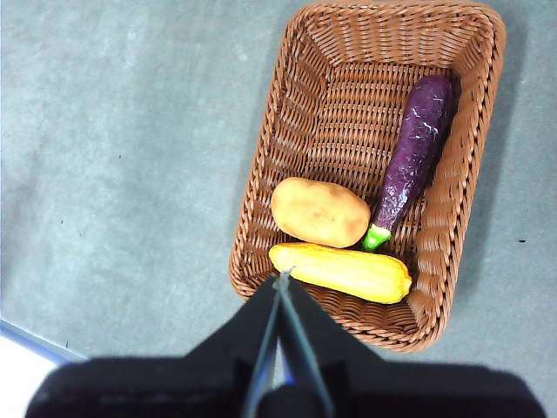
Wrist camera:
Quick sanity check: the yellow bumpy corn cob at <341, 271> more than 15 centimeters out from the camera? yep
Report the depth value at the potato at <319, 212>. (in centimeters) 33.8 centimeters
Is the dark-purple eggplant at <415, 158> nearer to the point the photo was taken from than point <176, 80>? yep
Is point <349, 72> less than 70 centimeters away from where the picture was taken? yep
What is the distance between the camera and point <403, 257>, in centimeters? 36.9 centimeters
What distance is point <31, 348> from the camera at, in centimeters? 50.8 centimeters
